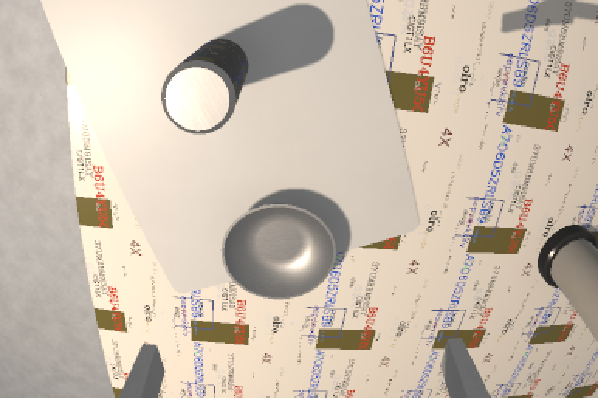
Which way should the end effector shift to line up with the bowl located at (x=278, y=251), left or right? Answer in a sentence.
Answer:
Measured against the claw, the bowl located at (x=278, y=251) lies left.
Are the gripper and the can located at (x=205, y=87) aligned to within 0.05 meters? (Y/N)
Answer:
N
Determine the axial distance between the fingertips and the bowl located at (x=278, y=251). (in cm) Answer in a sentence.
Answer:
Along where the gripper points, the separation between its tips and the bowl located at (x=278, y=251) is 32.9 centimeters.
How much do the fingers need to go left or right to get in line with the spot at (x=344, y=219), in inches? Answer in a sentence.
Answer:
With respect to the gripper tips, the lateral displacement of the spot at (x=344, y=219) is 2.1 inches to the right.
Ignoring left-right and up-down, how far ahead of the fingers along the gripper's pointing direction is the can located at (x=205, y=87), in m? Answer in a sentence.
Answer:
Only counting the approach direction, the can located at (x=205, y=87) is forward of the fingertip plane by 0.203 meters.
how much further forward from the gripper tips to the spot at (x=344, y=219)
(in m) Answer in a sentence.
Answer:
The remaining forward travel before the fingers are even with the spot at (x=344, y=219) is 0.336 meters.
